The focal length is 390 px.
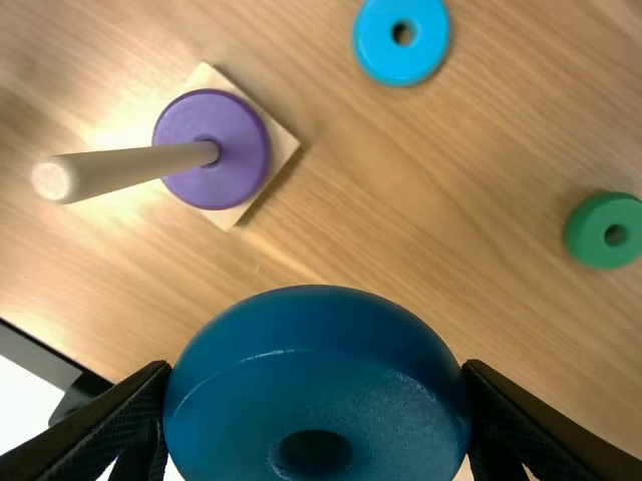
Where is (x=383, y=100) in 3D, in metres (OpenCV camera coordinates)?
(0.049, -0.101, 0.275)

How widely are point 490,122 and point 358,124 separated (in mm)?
94

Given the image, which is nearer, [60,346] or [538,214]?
[538,214]

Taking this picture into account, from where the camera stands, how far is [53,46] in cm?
26.8

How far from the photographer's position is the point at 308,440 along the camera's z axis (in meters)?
0.09

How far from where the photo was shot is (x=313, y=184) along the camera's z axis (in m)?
0.29

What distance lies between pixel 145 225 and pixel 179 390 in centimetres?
25.0

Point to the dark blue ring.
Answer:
(316, 360)

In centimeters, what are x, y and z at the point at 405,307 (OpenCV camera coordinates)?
(7.5, 5.3, 31.8)

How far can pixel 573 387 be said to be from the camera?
33.7 centimetres

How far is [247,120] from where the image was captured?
0.793ft

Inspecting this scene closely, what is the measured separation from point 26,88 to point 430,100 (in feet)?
0.95

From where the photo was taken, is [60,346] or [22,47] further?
[60,346]

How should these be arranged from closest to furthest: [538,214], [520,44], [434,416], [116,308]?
[434,416], [520,44], [538,214], [116,308]

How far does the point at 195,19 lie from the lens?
263 mm

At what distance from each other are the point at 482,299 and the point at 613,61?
19.2 cm

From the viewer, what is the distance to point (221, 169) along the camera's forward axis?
25.0 centimetres

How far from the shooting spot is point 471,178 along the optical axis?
28.9 cm
